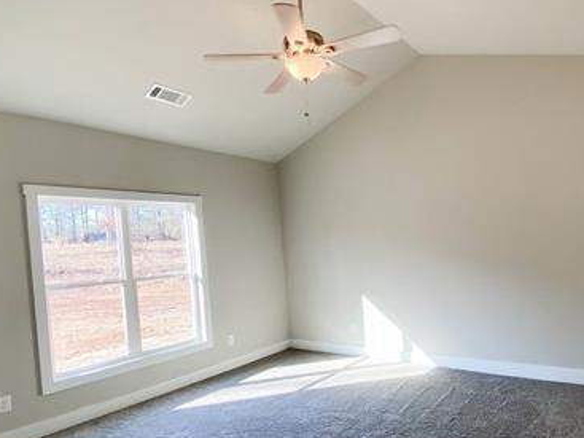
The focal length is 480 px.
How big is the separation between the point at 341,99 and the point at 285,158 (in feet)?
4.11

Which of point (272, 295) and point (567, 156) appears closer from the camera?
point (567, 156)

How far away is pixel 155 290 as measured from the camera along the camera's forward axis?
508 centimetres

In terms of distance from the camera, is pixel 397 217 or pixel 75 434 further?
pixel 397 217

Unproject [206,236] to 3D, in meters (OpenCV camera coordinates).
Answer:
(-0.94, 0.21, 5.49)

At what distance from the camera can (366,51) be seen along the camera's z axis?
4.61 m

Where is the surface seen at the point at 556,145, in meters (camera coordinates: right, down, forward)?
(2.40, -0.66, 4.24)

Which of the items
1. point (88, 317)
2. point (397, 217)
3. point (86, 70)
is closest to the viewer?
point (86, 70)

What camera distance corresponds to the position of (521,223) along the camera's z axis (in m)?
4.44

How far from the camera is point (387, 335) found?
17.8 feet

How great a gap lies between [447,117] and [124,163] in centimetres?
322

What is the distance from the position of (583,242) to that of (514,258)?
0.61 meters

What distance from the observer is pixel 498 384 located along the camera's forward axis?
4274 millimetres

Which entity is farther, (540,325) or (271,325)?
(271,325)

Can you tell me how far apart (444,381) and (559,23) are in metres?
3.20

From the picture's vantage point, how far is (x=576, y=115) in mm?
4129

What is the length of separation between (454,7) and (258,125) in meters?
2.44

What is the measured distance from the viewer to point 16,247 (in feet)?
13.1

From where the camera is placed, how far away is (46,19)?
10.5ft

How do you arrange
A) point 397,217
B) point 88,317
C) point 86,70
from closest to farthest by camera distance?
point 86,70 < point 88,317 < point 397,217

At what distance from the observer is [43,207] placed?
14.0 ft

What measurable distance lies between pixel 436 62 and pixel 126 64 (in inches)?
118

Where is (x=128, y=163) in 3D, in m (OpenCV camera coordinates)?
(-1.54, -0.52, 4.82)
